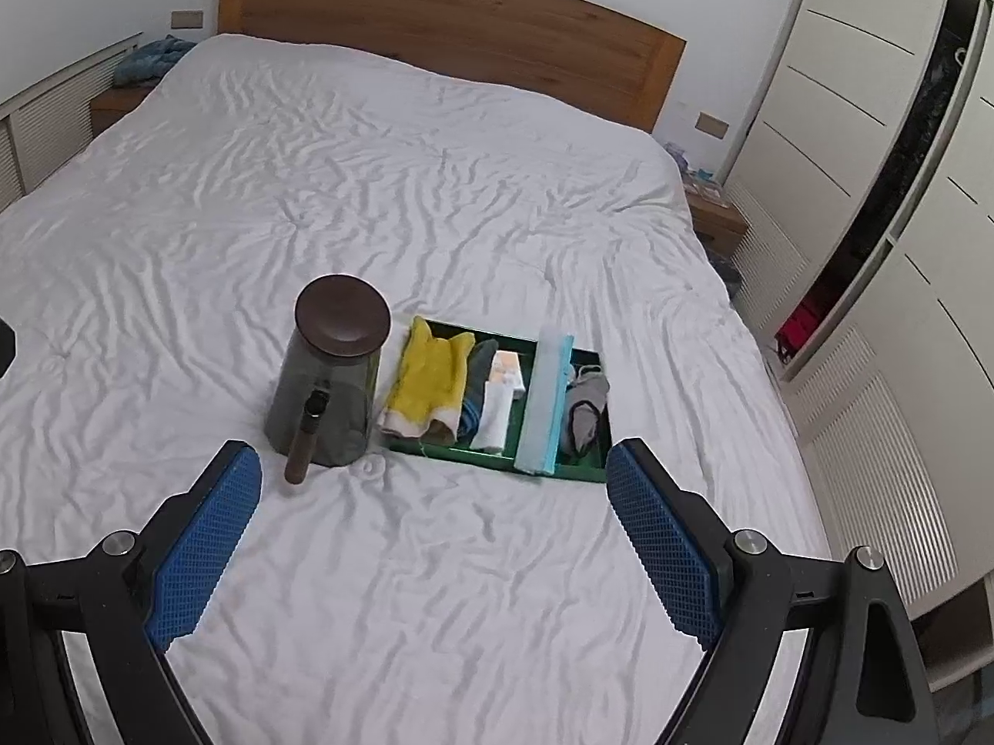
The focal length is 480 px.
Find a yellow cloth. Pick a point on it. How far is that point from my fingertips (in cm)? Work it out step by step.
Where the fingertips would meet: at (435, 444), depth ≈ 12.9 cm
Yellow cloth: at (430, 376), depth ≈ 61.1 cm
Forward = object depth - fingertip depth = 61.1 - 12.9 = 48.2 cm
Right of the fingertips ≈ -0.2 cm
Down from the fingertips ≈ 4.5 cm
Distance = √(forward² + right² + down²) = √(48.2² + (-0.2)² + 4.5²) = 48.4 cm
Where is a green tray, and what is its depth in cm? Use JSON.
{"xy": [580, 471], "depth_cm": 56.7}
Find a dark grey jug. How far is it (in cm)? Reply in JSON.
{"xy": [326, 388], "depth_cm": 43.4}
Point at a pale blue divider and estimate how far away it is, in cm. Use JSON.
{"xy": [547, 399], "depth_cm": 63.3}
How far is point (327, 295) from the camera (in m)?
0.425
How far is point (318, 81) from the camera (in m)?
1.284
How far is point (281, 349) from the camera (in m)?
0.638
